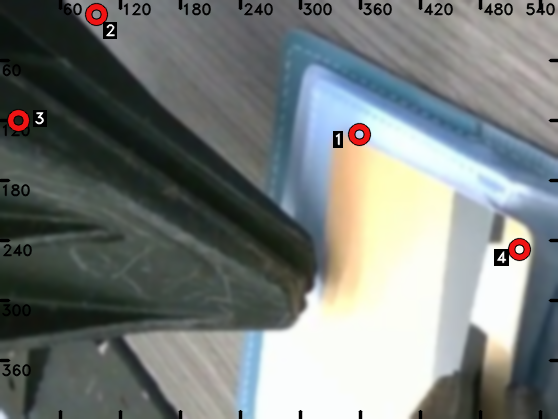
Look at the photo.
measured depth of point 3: 6 inches
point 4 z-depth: 5 inches
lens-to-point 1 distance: 7 inches
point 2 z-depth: 11 inches
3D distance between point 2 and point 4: 7 inches
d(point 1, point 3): 2 inches
